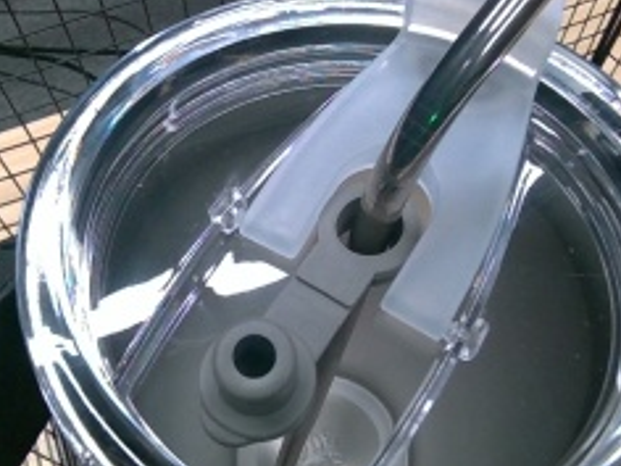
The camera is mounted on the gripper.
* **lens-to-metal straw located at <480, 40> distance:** 6.9 centimeters
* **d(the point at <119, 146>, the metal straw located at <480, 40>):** 6.3 centimeters
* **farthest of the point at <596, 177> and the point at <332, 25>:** the point at <332, 25>
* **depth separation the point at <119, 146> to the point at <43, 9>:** 128.8 centimeters
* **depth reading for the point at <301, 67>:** 12.7 centimeters
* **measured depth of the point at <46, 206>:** 8.5 centimeters
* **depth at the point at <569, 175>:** 10.5 centimeters
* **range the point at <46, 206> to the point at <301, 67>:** 6.5 centimeters
